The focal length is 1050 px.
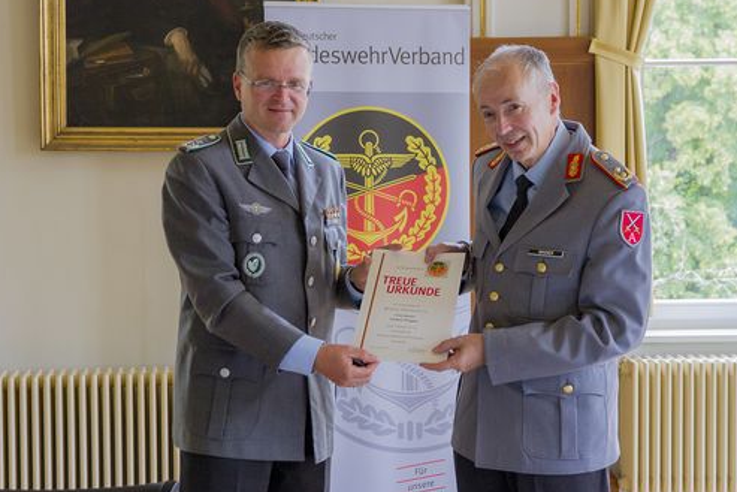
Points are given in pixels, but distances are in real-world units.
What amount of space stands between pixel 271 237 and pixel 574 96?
204 cm

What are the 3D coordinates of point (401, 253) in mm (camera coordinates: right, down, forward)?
(74, 17, 2374)

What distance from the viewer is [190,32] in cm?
382

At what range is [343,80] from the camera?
325 cm

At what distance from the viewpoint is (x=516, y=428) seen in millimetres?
2092

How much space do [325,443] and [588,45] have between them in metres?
2.19

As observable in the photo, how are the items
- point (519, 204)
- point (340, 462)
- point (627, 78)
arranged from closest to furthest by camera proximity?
1. point (519, 204)
2. point (340, 462)
3. point (627, 78)

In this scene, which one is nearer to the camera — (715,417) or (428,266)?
(428,266)

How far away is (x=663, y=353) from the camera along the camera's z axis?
13.6 feet

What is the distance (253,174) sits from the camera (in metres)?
2.26

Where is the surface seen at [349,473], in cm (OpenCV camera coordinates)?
(-6, 72, 334)

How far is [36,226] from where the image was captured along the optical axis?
3.89 meters

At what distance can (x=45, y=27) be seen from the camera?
374 cm

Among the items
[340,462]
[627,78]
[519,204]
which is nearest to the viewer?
[519,204]

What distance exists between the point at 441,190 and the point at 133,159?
49.0 inches

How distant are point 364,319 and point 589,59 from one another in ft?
6.61

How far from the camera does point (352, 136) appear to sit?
10.7ft

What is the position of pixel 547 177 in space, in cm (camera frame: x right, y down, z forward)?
(36, -14, 213)

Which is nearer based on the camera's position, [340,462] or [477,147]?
[340,462]

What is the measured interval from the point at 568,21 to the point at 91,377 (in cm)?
221

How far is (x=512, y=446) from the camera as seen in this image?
6.85ft

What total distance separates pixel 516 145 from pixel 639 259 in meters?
0.33

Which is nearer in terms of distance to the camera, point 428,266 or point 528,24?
point 428,266
